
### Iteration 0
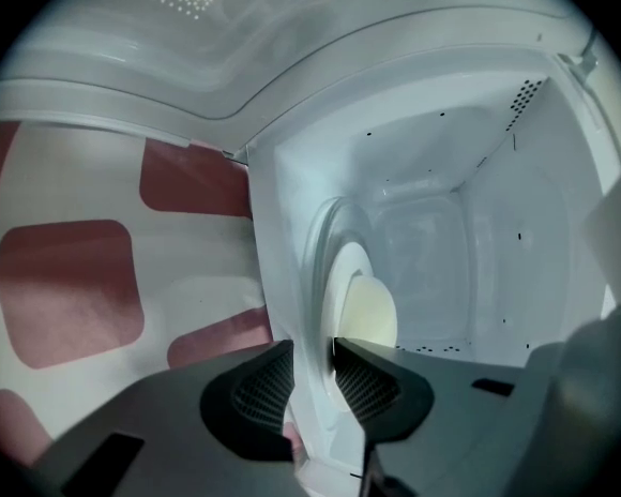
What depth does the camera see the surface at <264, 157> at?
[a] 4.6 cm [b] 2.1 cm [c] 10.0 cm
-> c
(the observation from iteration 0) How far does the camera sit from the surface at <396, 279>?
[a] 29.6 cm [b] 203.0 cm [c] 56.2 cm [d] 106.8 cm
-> a

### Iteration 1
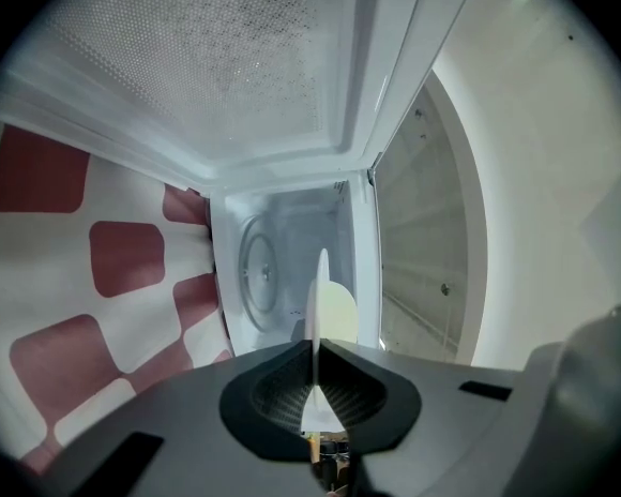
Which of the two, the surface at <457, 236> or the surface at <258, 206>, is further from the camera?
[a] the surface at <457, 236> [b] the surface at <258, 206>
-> a
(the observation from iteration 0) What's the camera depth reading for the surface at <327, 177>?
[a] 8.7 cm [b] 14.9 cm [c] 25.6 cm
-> b
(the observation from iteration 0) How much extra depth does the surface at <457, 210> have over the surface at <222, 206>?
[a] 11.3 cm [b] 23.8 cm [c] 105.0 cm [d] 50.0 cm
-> a
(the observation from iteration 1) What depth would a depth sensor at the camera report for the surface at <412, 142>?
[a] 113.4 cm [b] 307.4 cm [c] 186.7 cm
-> b
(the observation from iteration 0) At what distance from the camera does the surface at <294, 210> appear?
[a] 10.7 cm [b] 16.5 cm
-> a
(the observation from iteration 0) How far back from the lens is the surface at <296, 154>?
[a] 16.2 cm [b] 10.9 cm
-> b
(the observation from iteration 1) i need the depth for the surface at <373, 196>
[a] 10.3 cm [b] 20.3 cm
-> b
